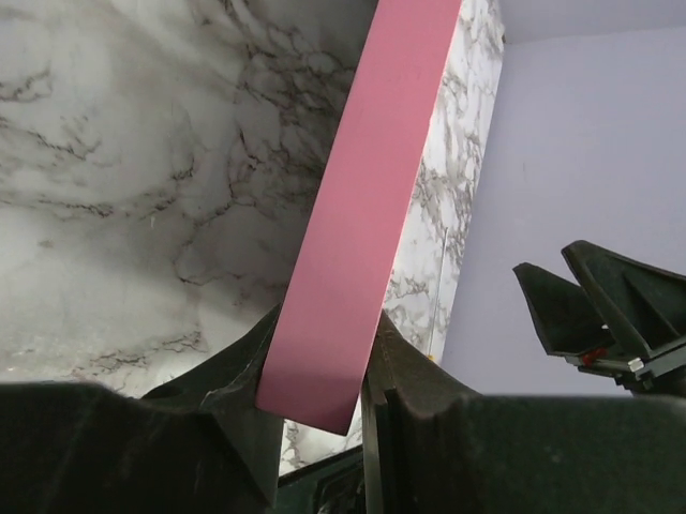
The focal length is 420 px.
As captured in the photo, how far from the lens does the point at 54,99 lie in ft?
0.560

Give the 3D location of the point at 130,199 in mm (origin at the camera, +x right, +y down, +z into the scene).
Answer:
(-106, -31, 206)

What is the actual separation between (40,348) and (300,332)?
0.149m

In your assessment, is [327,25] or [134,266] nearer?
[134,266]

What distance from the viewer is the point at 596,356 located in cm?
31.8

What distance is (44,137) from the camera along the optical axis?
170mm

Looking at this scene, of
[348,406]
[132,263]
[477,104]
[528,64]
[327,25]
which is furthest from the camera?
[528,64]

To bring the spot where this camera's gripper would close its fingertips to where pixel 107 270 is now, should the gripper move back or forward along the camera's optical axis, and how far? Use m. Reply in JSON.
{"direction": "forward", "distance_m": 0.052}

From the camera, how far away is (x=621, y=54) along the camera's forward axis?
2.400 feet

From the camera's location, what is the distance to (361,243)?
0.103 meters

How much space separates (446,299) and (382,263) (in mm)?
634

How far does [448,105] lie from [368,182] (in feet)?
1.738

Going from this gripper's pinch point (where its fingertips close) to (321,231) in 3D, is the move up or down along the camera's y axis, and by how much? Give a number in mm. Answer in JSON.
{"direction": "up", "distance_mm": 26}

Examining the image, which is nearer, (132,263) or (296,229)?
(132,263)

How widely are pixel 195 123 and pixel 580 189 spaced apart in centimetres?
69.4

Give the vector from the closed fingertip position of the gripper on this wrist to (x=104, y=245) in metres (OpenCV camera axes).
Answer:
(-0.109, -0.027, 0.049)

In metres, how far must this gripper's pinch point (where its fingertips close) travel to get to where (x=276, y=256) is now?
0.168

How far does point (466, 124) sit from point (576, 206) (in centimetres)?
24.4

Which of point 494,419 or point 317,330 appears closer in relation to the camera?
point 494,419

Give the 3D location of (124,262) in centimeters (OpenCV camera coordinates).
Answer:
(-11.0, 0.0, 20.8)

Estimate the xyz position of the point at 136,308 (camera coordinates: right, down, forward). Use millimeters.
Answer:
(-109, 24, 218)

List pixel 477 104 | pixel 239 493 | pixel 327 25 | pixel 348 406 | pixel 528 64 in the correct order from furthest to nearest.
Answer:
pixel 528 64, pixel 477 104, pixel 327 25, pixel 348 406, pixel 239 493

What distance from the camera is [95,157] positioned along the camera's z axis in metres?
0.188

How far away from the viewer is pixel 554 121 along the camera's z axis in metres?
0.764

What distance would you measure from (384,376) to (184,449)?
0.141ft

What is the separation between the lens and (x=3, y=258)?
164 millimetres

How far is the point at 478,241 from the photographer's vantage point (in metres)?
0.776
